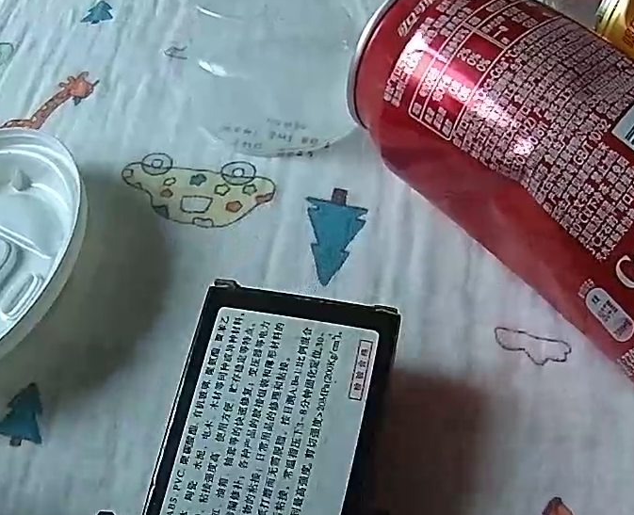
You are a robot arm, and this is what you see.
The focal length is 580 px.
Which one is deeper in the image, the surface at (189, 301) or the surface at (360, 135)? the surface at (360, 135)
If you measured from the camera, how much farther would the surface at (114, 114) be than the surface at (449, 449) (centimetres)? 6.7 cm
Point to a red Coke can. (579, 184)
